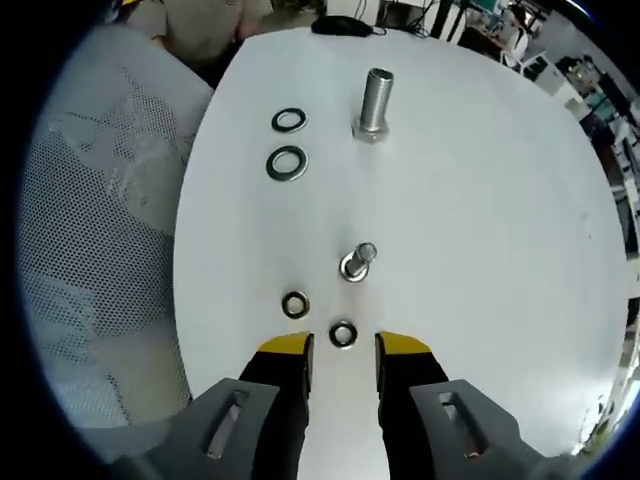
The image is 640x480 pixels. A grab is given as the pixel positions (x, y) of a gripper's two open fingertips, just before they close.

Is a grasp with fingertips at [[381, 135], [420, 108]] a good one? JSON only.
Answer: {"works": false, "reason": "misses"}

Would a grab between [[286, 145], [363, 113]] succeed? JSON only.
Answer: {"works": false, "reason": "misses"}

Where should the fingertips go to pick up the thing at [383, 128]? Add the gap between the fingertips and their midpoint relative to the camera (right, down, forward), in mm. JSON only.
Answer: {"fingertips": [[343, 113], [404, 96]], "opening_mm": 62, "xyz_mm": [33, -109, 140]}

